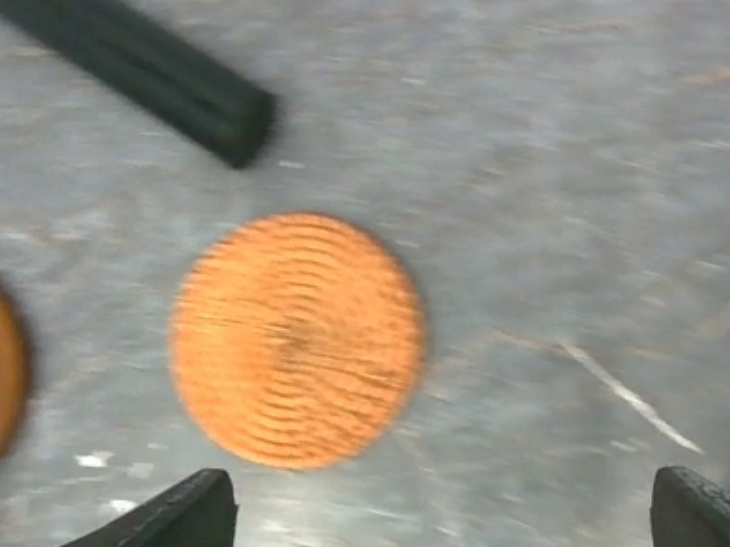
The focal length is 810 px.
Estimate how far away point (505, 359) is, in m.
0.33
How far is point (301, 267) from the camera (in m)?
0.34
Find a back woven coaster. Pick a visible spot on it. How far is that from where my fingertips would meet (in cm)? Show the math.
Where the fingertips would meet: at (443, 484), depth ≈ 14.9 cm
Back woven coaster: at (295, 338), depth ≈ 33.8 cm
Ahead = object depth - fingertip depth = 33.8 - 14.9 = 18.9 cm
Right of the fingertips ≈ -6.3 cm
Down from the fingertips ≈ -3.9 cm
Total distance = sqrt(ahead^2 + right^2 + down^2) = sqrt(18.9^2 + (-6.3)^2 + (-3.9)^2) = 20.3 cm
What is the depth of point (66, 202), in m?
0.36
